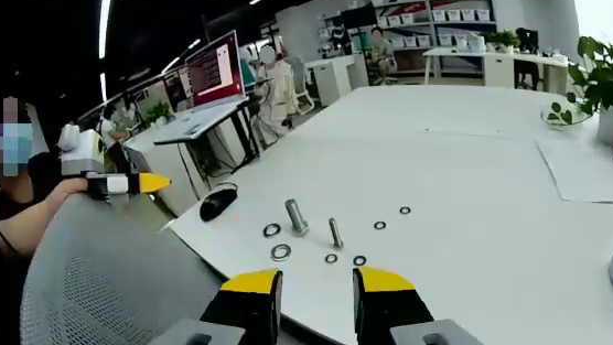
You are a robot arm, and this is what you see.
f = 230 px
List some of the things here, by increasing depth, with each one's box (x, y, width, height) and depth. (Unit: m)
metal washer: [271, 244, 20, 18]; 0.365 m
metal bolt: [284, 200, 25, 36]; 0.383 m
metal washer: [262, 223, 19, 15]; 0.421 m
black computer mouse: [200, 188, 37, 34]; 0.513 m
white storage bin: [432, 10, 15, 12]; 3.824 m
white storage bin: [439, 34, 14, 12]; 4.004 m

